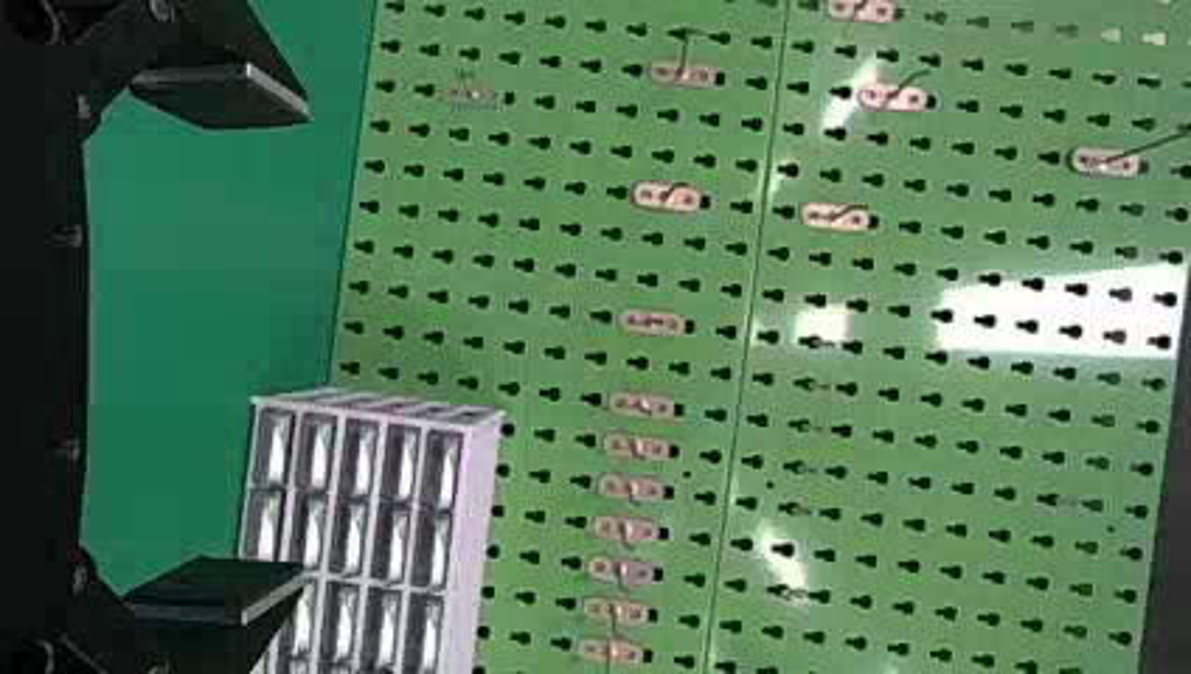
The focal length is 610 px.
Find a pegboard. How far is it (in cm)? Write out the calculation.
Pixel: (917, 369)
Opposite edges: (338, 336), (1175, 336)
Size in pixels = 1175 - 338 = 837 px
Real size: about 99.7 cm
Depth = focal length * real size / size in pixels = 610 * 99.7 / 837 = 72.7 cm
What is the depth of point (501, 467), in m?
0.768
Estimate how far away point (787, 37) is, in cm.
72.2
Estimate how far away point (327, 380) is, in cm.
74.7
